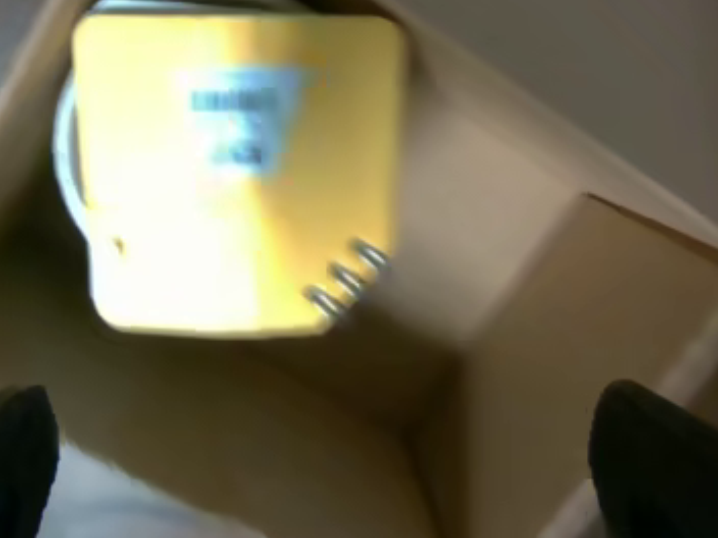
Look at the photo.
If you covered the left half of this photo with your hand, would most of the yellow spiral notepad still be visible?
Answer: no
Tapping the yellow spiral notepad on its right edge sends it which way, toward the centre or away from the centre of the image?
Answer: away from the centre
